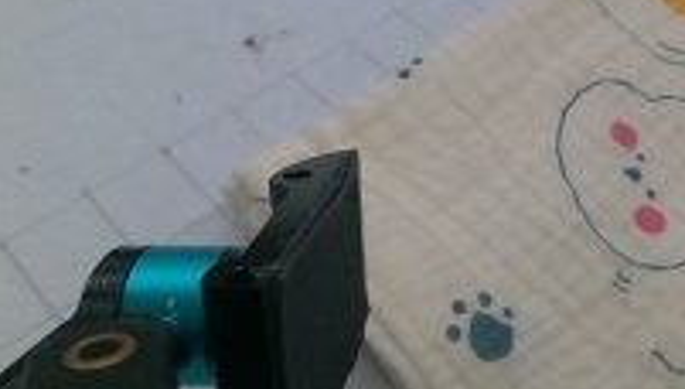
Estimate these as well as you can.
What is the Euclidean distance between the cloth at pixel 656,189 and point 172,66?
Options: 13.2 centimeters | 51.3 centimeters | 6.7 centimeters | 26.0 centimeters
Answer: 13.2 centimeters
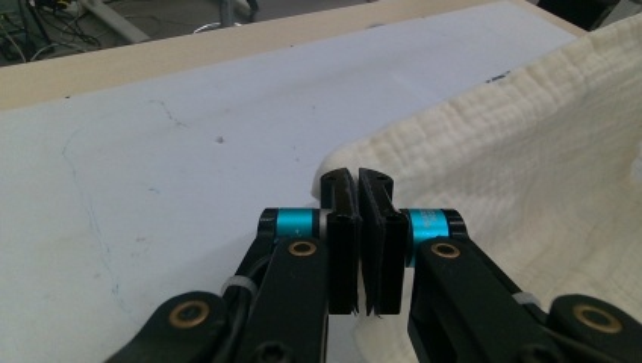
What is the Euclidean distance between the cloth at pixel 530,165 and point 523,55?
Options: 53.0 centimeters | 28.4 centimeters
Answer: 28.4 centimeters
